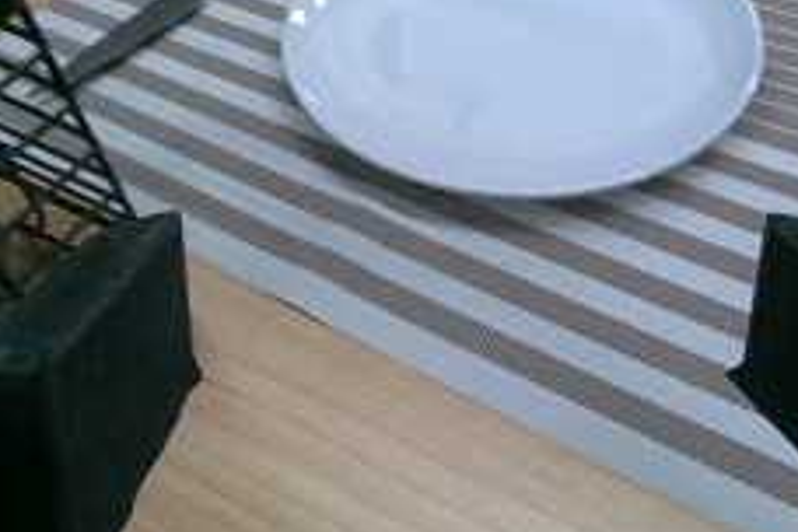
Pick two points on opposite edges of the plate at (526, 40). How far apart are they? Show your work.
Real size ~ 19.8 cm
Opposite edges: (281, 49), (764, 49)
Size in pixels = 764 - 281 = 483 px
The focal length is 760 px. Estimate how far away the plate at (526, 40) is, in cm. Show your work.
Depth = focal length * real size / size in pixels = 760 * 19.8 / 483 = 31.2 cm
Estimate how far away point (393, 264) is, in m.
0.271
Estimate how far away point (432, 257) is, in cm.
27.2
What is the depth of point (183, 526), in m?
0.219
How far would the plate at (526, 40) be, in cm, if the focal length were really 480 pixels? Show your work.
Depth = focal length * real size / size in pixels = 480 * 19.8 / 483 = 19.7 cm
